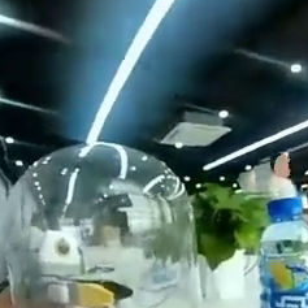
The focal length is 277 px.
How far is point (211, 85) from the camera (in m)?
3.304
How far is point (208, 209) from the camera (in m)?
0.689
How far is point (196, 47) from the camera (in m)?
2.647
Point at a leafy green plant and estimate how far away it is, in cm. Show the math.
Position in the image: (231, 224)
Opposite edges: (228, 186), (233, 254)
Apparent size = sqrt((233 - 228)^2 + (254 - 186)^2) = 68 px
Real size ≈ 17.6 cm
Distance = focal length * real size / apparent size = 277 * 17.6 / 68 = 71.7 cm
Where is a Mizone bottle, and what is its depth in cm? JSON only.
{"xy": [290, 289], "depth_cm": 24.6}
